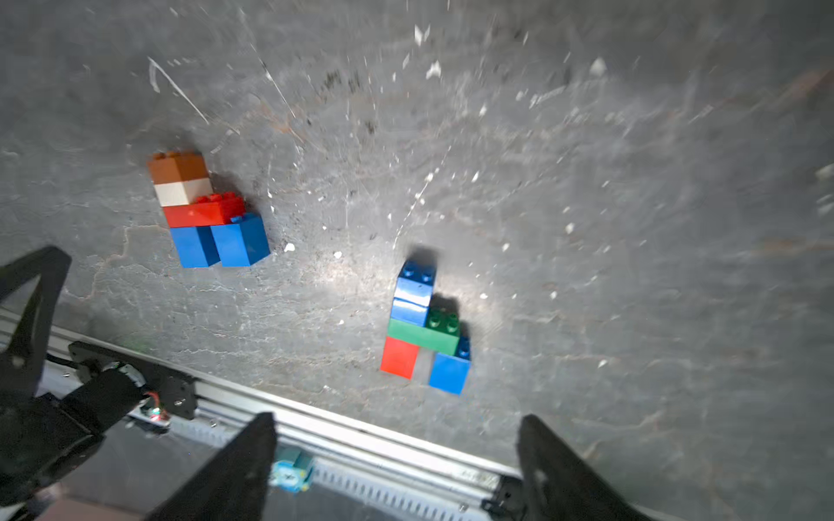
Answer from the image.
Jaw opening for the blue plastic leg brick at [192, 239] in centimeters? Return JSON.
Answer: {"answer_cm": 3.8}
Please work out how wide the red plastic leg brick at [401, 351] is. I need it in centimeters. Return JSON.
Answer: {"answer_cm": 3.1}
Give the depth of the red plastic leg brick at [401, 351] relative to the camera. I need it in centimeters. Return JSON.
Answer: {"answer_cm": 27.5}
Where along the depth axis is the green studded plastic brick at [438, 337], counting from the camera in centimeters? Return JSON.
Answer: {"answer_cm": 25.9}
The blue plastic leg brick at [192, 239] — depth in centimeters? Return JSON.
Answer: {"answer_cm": 28.0}
